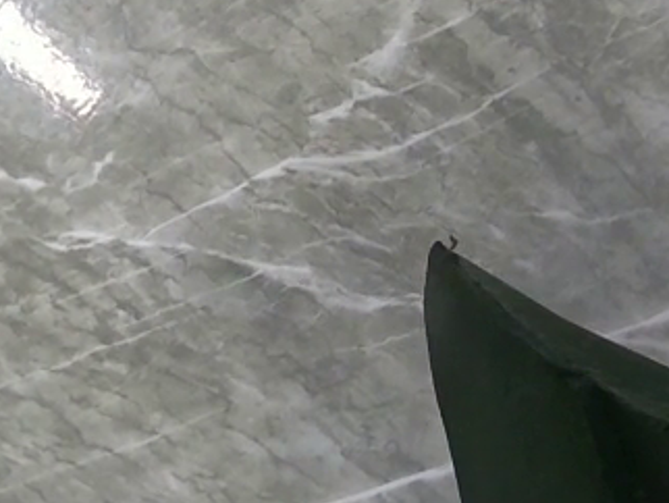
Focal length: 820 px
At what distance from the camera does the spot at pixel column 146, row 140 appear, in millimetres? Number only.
232
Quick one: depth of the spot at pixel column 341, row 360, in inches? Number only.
10.0
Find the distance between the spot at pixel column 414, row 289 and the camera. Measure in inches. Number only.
9.6
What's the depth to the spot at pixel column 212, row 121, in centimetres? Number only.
22.9
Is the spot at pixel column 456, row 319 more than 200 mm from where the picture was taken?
No.
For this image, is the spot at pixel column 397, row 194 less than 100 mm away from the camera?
No.
